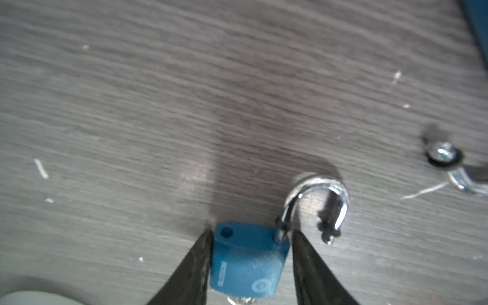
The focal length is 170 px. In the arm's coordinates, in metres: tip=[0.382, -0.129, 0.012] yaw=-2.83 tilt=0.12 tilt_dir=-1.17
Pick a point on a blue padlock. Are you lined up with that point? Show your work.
Blue padlock: pixel (248, 263)
Spot straight below the gripper: (248, 244)
Gap right in the picture ≈ 0.000 m
Gap up in the picture ≈ 0.002 m
Picture right, in the arm's axes = (cos(yaw), sin(yaw)) = (cos(-2.83), sin(-2.83)) = (-0.952, -0.307)
Picture up, in the arm's axes = (-sin(yaw), cos(yaw)) = (0.307, -0.952)
Move = gap right × picture right + gap up × picture up = 0.000 × (-0.952, -0.307) + 0.002 × (0.307, -0.952) = (0.001, -0.002) m
Target = tip + move = (0.382, -0.129) + (0.001, -0.002) = (0.383, -0.131) m
Length of the move = √(0.001² + (-0.002)²) = 0.002 m
Lined up (within 0.02 m)? 0.002 < 0.02, so yes
